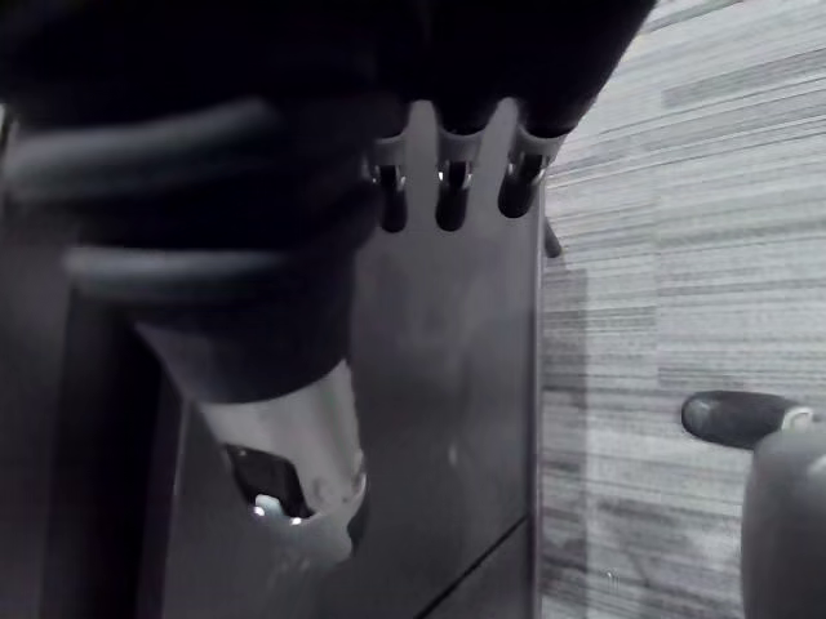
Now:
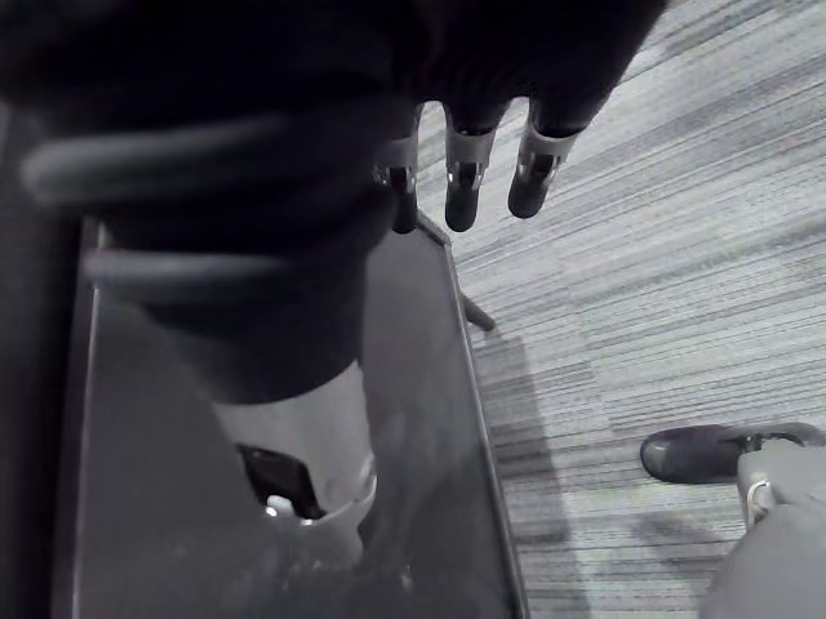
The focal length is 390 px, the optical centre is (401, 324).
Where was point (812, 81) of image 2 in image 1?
out of view
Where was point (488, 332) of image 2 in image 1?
[552, 258]
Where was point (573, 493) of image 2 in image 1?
[600, 431]
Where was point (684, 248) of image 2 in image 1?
[804, 201]
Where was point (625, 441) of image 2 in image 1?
[669, 393]
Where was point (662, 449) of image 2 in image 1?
[708, 407]
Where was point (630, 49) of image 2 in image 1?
on the gripper
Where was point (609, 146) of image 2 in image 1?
[751, 65]
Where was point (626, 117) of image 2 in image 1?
[780, 34]
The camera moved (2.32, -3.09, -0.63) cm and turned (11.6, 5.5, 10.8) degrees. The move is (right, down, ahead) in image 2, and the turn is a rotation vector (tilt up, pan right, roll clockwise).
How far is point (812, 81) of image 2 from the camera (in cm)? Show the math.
In image 1: out of view, so can't triangulate
Depth ≈ 57.3 cm
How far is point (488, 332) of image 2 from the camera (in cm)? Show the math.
In image 1: (552, 258)
Lens distortion: small
With the camera's turn undone = (552, 258) rotated by (-11.6, -5.5, -10.8) degrees = (501, 316)
Disparity in y = 316 - 332 = -16 px
Pixels from centre = 316 - 324 = -8 px
Depth = (focal length * move down - pixels from centre * move ahead) / disparity = (390 * (-3.09) - (-8) * (-0.63)) / (-16) = (-1205.1 - 5.04) / (-16) = -1210.14 / (-16) = 75.6 cm
